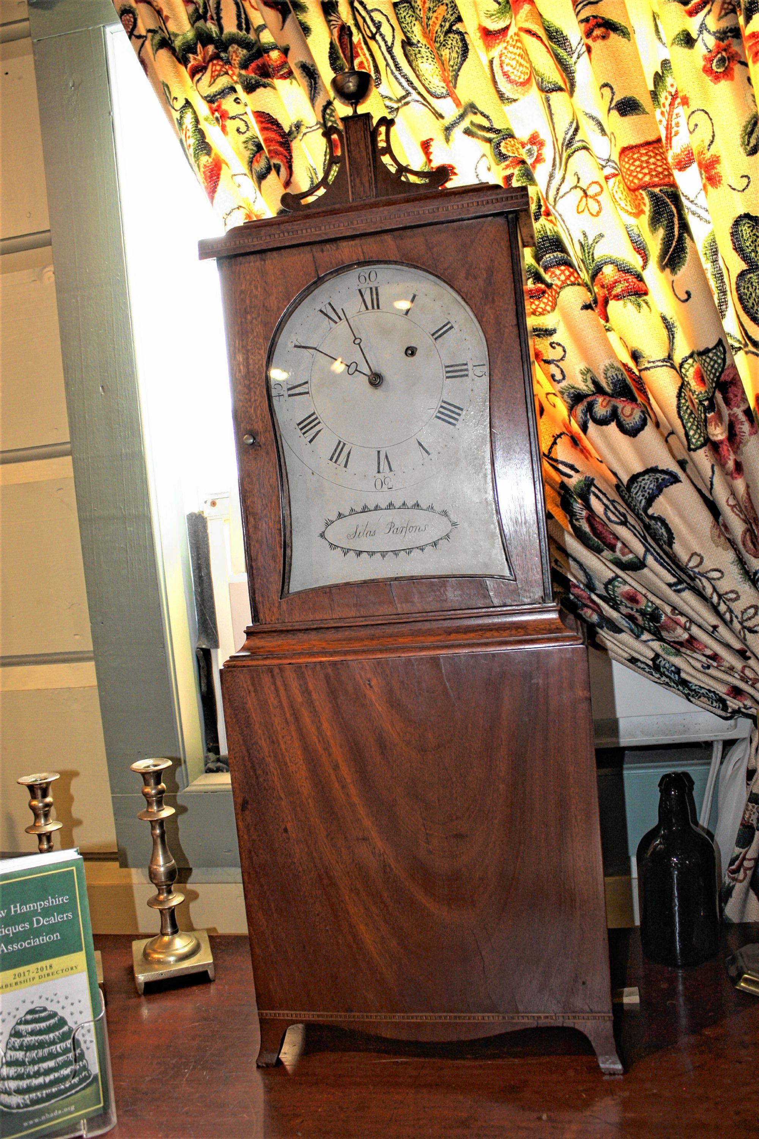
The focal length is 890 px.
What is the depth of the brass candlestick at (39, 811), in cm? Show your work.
Opposite edges: (37, 773), (49, 852)
Real size ≈ 9.8 cm
Apparent size = √((49 - 37)² + (852 - 773)²) = 80 px
Depth = focal length × real size / apparent size = 890 × 9.8 / 80 = 109.0 cm
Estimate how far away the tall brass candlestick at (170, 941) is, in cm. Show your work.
Opposite edges: (135, 762), (175, 978)
Real size ≈ 27.9 cm
Apparent size = √((175 - 135)² + (978 - 762)²) = 220 px
Depth = focal length × real size / apparent size = 890 × 27.9 / 220 = 112.9 cm
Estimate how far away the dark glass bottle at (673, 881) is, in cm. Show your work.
Opposite edges: (670, 773), (681, 966)
Real size ≈ 22.8 cm
Apparent size = √((681 - 670)² + (966 - 773)²) = 193 px
Depth = focal length × real size / apparent size = 890 × 22.8 / 193 = 105.1 cm
